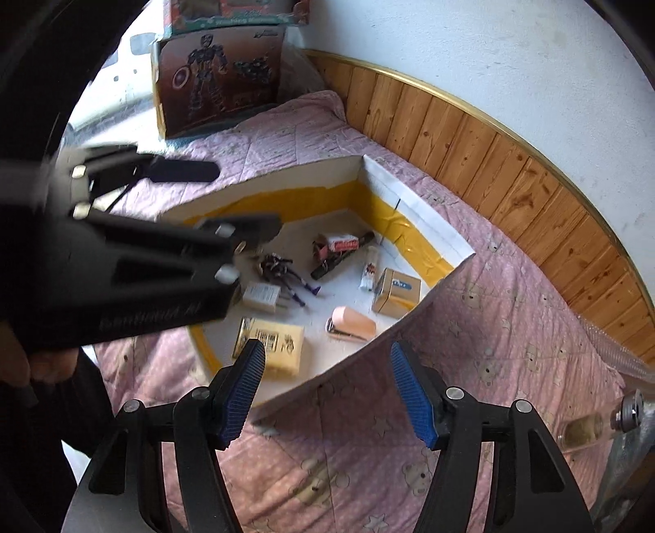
Could you check which is nearer to the camera, the gold-blue box at (396, 292) or the yellow tissue pack at (272, 343)?
yellow tissue pack

Assess if the point at (380, 258) is at a larger distance from the camera than the point at (510, 239).
No

In terms of distance from the camera, does the pink stapler at (351, 323) exceed the white tube at (369, 269)?
No

Can you tell how far the white charger at (262, 295) is from the camera? (in inches)
11.8

